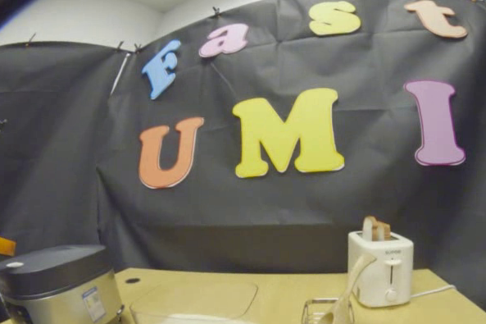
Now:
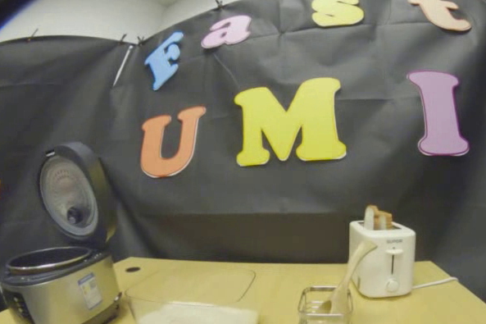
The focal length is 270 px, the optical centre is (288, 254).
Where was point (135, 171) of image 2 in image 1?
[134, 181]
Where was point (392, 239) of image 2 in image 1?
[390, 250]
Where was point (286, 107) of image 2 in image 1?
[284, 118]
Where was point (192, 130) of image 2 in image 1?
[190, 141]
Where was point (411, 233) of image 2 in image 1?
[409, 243]
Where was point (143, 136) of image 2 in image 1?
[141, 146]
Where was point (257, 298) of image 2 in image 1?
[260, 311]
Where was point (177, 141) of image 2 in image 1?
[175, 152]
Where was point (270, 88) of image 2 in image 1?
[267, 98]
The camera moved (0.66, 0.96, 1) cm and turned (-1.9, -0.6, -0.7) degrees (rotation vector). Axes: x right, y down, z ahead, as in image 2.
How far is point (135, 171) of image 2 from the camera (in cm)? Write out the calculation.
Match in image 1: (134, 181)
Lens distortion: too large to triangulate
Depth ≈ 94.0 cm
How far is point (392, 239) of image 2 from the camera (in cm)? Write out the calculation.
Match in image 1: (390, 250)
Lens distortion: too large to triangulate
Depth ≈ 53.3 cm
